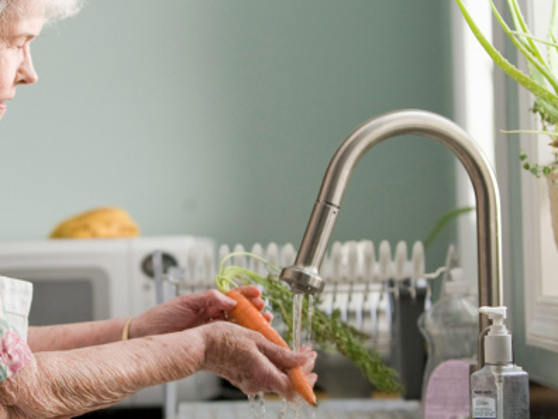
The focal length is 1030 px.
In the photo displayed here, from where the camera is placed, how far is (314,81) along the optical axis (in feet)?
8.84

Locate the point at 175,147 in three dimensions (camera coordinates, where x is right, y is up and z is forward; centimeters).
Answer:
(-27, 16, 270)

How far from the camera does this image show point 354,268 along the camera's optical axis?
185 centimetres

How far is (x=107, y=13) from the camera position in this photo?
272 cm

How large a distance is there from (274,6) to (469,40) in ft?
1.98

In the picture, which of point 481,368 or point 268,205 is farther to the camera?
point 268,205

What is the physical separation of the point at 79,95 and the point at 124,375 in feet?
5.95

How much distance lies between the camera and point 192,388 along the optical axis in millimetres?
2098

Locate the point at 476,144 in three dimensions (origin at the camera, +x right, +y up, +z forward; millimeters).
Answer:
(203, 67, 1096)

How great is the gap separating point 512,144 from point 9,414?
101 centimetres

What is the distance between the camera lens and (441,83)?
2.65 metres

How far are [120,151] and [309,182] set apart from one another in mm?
502

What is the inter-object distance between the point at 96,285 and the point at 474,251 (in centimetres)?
79

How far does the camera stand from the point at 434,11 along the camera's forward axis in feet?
8.77

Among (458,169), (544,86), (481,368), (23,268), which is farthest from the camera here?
(458,169)

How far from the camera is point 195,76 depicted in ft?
8.86

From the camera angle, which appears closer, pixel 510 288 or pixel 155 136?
pixel 510 288

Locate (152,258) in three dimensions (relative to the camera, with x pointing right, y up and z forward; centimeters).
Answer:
(-25, -10, 204)

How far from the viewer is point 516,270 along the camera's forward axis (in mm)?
1672

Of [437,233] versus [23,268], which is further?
[437,233]

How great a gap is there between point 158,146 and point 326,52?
495 mm

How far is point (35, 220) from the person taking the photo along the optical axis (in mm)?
2702

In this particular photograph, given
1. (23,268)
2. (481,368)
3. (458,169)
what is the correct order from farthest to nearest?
(458,169), (23,268), (481,368)
